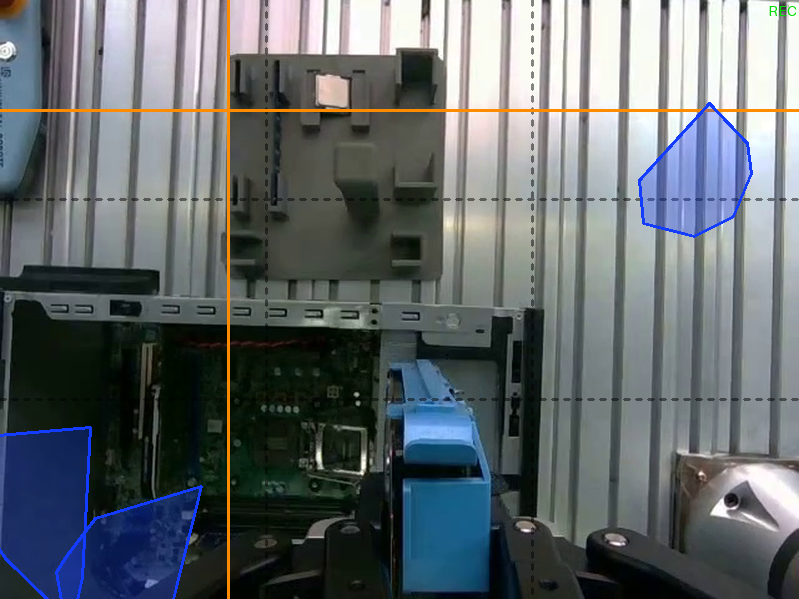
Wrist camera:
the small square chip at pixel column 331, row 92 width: 32 millimeters
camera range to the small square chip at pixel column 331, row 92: 467 millimeters
